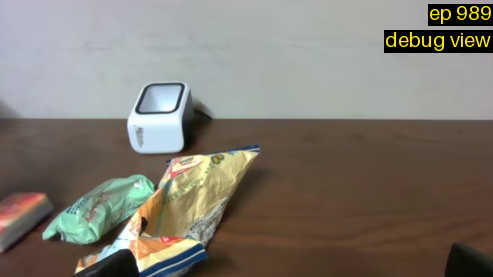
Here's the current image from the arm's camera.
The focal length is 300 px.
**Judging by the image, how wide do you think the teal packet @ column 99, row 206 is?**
Approximately 2.0 inches.

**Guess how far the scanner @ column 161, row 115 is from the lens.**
That's 18.7 inches.

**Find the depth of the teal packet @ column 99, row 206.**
Around 12.9 inches.

